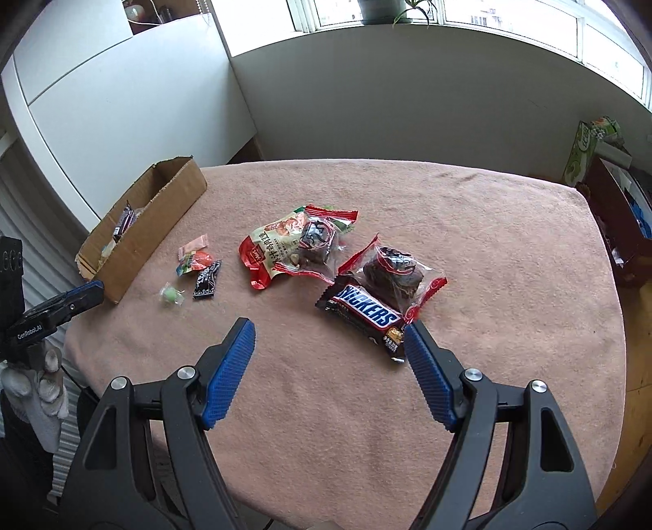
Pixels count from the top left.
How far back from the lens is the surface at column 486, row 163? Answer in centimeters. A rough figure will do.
That's 65 cm.
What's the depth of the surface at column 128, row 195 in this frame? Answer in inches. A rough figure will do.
Close to 15 in.
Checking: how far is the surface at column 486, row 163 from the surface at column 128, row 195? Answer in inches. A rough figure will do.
The distance is about 38 in.
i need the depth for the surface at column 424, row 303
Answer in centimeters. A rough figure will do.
Depth: 19 cm.
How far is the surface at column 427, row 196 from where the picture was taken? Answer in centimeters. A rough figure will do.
I'd say 27 cm.
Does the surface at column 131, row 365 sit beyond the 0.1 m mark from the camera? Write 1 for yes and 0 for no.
1
